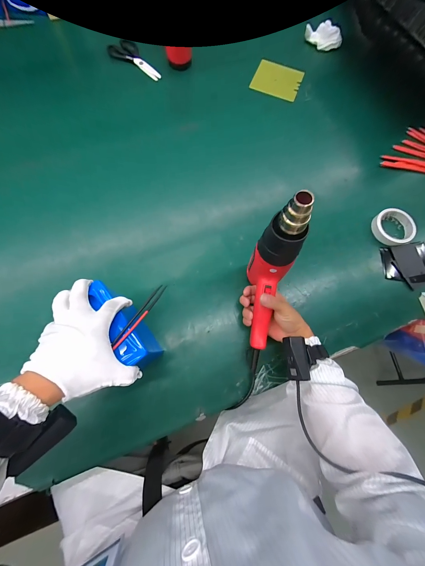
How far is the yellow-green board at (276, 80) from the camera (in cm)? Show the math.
Opposite edges: (254, 73), (299, 88)
Physical size: about 14.2 cm
Size in the image = sqrt((299 - 254)^2 + (88 - 73)^2) = 47 px
Focal length: about 230 px
Depth = focal length * physical size / size in the image = 230 * 14.2 / 47 = 69.5 cm
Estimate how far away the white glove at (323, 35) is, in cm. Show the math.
Opposite edges: (304, 35), (341, 35)
Physical size: about 11.7 cm
Size in the image = 341 - 304 = 37 px
Depth = focal length * physical size / size in the image = 230 * 11.7 / 37 = 72.7 cm
